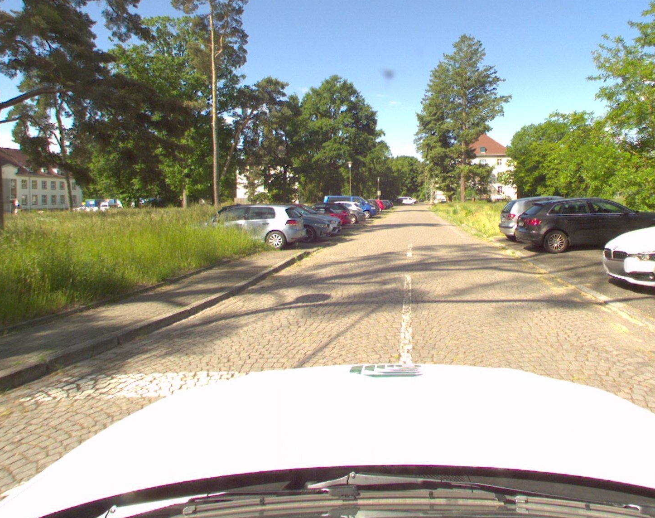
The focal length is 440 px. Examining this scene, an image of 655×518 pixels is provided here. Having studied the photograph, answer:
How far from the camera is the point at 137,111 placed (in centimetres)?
1411

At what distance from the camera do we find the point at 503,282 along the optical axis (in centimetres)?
784

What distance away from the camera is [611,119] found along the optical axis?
1453cm

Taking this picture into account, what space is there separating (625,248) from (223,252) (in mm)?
8831

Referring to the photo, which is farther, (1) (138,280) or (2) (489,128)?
(2) (489,128)

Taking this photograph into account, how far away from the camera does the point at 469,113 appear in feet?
236

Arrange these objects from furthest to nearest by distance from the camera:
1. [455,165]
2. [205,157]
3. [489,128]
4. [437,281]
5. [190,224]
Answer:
[455,165]
[489,128]
[205,157]
[190,224]
[437,281]

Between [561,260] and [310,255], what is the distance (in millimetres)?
6765

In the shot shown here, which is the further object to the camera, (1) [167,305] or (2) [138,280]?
(2) [138,280]

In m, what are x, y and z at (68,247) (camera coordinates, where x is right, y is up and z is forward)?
(-3.98, 0.23, 7.45)

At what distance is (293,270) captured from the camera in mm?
10662

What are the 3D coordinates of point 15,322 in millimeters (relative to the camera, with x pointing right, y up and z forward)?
(-3809, -725, 6127)

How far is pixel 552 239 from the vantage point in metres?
11.1

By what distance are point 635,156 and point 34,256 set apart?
19671mm

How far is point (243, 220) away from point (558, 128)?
13.0 meters

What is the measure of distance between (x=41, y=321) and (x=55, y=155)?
40.7 ft

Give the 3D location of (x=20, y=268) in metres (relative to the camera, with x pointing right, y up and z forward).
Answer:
(-4.19, -0.07, 6.73)

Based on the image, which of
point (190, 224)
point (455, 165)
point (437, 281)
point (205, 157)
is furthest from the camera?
point (455, 165)

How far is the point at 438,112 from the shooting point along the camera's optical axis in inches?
2838

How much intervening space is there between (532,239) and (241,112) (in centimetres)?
5619

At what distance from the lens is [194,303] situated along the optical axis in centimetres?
729

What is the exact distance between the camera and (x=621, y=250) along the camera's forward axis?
6.55 m
